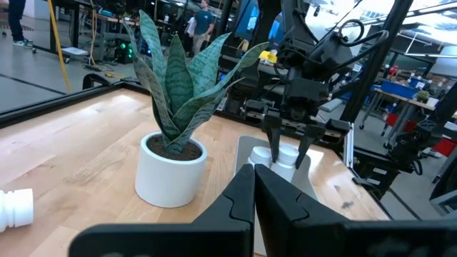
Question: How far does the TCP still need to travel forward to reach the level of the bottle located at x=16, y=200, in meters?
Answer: 0.091

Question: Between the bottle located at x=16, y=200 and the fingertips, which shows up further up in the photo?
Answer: The fingertips

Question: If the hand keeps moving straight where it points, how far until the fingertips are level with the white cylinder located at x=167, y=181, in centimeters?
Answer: 16.6

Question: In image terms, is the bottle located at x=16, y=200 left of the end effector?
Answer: Yes

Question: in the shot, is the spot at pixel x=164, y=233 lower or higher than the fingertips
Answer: Lower

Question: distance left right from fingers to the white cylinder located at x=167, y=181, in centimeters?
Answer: left 9.4

